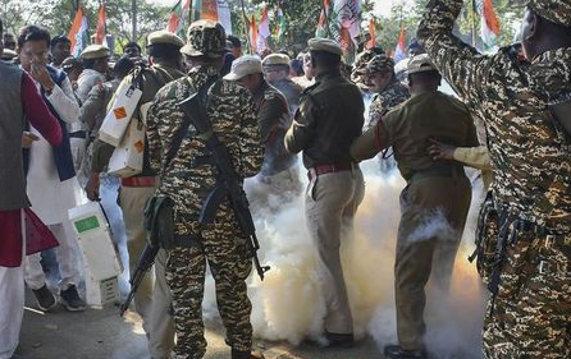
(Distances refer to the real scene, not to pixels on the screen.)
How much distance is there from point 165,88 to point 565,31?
7.45ft

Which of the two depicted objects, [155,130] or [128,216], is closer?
[155,130]

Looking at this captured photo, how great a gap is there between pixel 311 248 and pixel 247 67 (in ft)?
5.01

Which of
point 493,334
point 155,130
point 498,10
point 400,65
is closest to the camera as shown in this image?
point 493,334

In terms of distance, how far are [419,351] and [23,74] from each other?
3087mm

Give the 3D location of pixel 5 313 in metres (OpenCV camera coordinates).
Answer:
(-1.74, 0.84, 4.37)

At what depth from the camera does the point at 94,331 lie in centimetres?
522

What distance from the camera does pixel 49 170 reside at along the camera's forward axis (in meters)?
5.52

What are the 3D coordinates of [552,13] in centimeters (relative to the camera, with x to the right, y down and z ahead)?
(97, -60, 255)

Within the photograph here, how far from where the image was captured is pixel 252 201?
21.6 ft

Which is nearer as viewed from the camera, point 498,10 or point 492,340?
point 492,340

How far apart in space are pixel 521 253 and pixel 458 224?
6.96ft

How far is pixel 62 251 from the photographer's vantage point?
18.9 feet

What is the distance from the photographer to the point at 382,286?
17.6 feet

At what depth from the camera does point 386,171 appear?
21.9 ft

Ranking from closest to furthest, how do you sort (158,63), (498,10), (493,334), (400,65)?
(493,334), (158,63), (400,65), (498,10)

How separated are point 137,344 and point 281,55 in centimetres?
386

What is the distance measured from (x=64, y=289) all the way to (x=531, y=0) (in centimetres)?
441

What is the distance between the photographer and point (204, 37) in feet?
13.2

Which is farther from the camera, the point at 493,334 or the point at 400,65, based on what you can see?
the point at 400,65

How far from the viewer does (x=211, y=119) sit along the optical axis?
3959 millimetres

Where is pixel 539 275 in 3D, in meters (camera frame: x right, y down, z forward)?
(0.94, 0.35, 2.63)

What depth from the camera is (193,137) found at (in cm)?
394
